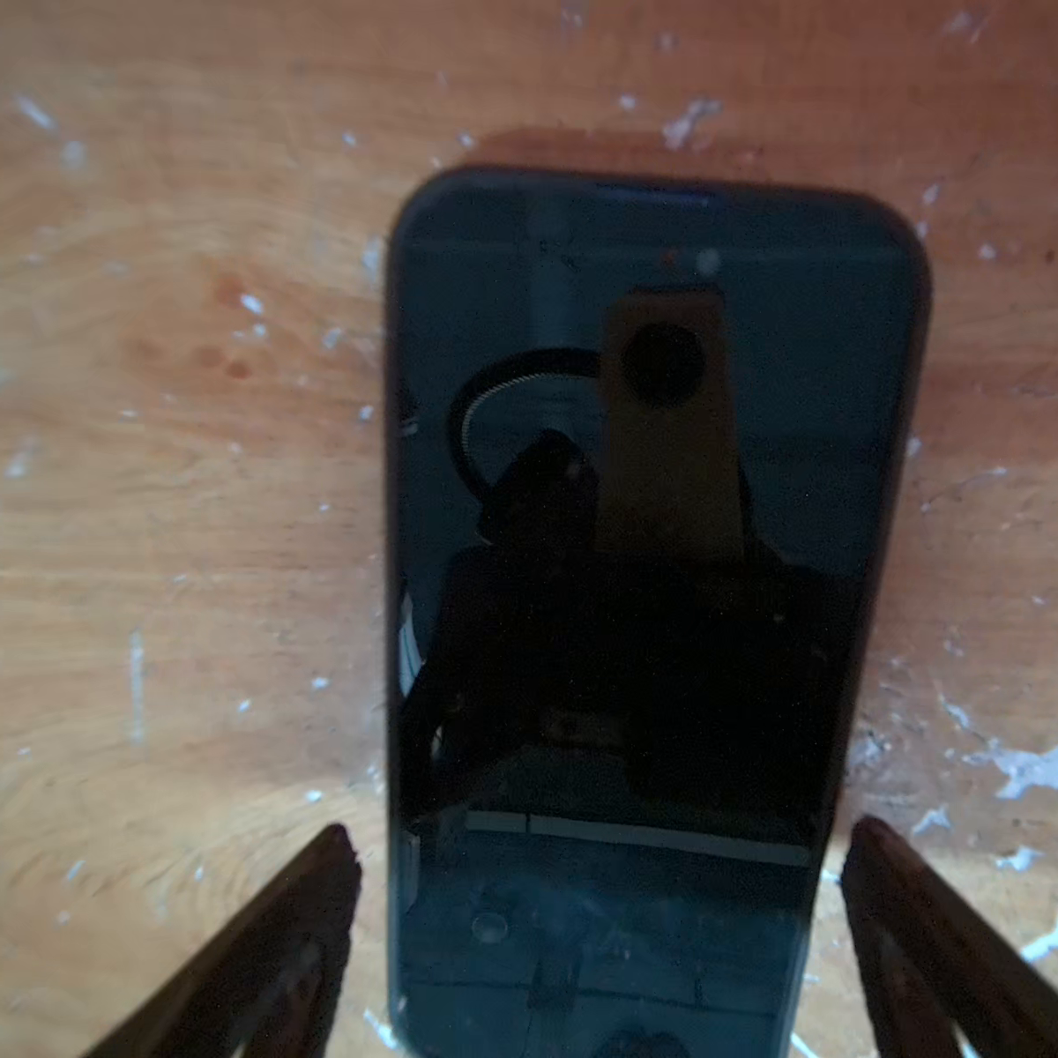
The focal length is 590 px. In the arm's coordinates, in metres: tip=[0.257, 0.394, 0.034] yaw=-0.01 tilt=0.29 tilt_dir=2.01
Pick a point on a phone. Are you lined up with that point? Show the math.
Phone: at (650, 548)
Spot straight below the gripper: (603, 817)
Error right in the image ~ 0.008 m
Error up in the image ~ 0.044 m
Image right, in the arm's axes = (cos(yaw), sin(yaw)) = (cos(-0.01), sin(-0.01)) = (1.000, -0.010)
Image up, in the arm's axes = (-sin(yaw), cos(yaw)) = (0.010, 1.000)
Move = error right * image right + error up * image up = 0.008 * (1.000, -0.010) + 0.044 * (0.010, 1.000) = (0.008, 0.044) m
New position = tip + move = (0.257, 0.394) + (0.008, 0.044) = (0.265, 0.438) m
Distance to move = sqrt(0.008**2 + 0.044**2) = 0.045 m
Lined up (within 0.02 m)? 0.045 >= 0.02, so no
